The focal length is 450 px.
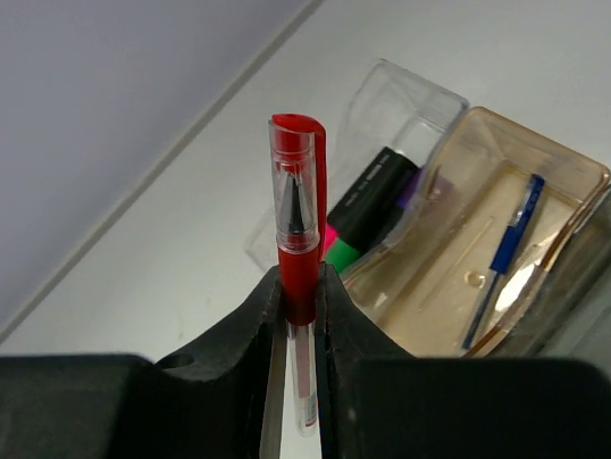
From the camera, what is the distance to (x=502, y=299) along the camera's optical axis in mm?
263

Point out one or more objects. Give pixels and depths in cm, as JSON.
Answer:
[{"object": "red pen", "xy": [296, 199], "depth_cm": 10.8}, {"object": "containers", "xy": [589, 176], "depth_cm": 20.7}, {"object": "blue pen", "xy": [509, 248], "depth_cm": 26.3}]

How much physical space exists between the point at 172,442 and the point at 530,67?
1.074 ft

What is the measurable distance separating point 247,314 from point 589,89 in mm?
274

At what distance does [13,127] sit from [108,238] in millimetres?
168

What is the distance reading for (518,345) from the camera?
24.7 centimetres

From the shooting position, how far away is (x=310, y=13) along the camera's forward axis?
45.9cm

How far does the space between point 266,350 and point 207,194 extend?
393 mm

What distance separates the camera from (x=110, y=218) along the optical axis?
58.7cm

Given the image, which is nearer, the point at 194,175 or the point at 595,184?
the point at 595,184

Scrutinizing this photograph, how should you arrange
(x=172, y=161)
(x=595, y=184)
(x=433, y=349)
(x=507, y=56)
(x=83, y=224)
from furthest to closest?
(x=83, y=224) > (x=172, y=161) > (x=507, y=56) > (x=433, y=349) > (x=595, y=184)

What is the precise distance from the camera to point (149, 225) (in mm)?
518

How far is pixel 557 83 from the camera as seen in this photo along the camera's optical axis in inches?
11.12

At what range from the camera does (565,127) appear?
0.894 feet

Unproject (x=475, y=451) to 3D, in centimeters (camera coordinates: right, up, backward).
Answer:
(1.1, -1.5, -3.0)

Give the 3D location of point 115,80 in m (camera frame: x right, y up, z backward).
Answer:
(-0.192, 0.151, -0.454)

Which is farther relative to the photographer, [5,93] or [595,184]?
[5,93]

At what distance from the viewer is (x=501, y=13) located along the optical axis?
0.320 meters
